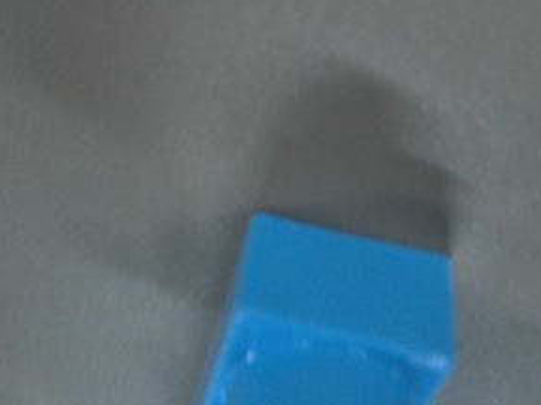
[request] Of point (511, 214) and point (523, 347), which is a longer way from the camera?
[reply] point (523, 347)
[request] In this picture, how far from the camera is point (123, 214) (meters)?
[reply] 0.145 meters
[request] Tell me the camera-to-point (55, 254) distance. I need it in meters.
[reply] 0.155 meters
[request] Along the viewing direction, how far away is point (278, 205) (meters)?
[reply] 0.139 meters
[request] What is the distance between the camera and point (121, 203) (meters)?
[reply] 0.143 meters
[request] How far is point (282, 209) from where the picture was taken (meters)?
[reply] 0.140 meters
